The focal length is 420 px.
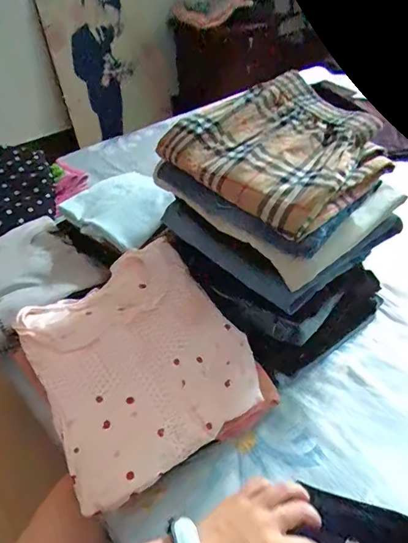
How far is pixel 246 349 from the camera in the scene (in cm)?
54.4

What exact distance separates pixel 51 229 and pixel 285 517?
0.612m

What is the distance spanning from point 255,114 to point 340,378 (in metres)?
0.375

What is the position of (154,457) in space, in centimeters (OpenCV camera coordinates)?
(-5.4, 20.5, 46.2)

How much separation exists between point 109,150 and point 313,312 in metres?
0.763

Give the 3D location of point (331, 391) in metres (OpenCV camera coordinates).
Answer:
(0.172, 0.163, 0.569)

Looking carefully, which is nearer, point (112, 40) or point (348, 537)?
point (348, 537)

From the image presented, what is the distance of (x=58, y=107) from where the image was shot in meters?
2.047

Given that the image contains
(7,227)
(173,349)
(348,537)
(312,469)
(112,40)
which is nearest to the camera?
(348,537)

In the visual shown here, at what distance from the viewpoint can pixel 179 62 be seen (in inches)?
86.73

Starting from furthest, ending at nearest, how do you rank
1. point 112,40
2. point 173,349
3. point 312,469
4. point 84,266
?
point 112,40 → point 84,266 → point 173,349 → point 312,469

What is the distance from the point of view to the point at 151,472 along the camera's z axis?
1.492 ft

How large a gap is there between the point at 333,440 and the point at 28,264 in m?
0.531

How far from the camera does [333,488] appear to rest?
1.575ft

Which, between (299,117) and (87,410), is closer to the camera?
(87,410)

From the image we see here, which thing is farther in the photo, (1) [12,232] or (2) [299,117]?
(1) [12,232]

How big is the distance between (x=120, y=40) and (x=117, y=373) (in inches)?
81.31

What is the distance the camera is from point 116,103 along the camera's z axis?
228.9cm

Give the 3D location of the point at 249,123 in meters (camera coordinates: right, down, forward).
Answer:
(0.058, -0.187, 0.532)

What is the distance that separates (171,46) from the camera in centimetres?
229.8

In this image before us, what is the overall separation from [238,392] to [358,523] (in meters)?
0.180

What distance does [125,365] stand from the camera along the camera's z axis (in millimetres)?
536

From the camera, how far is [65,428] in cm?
47.1
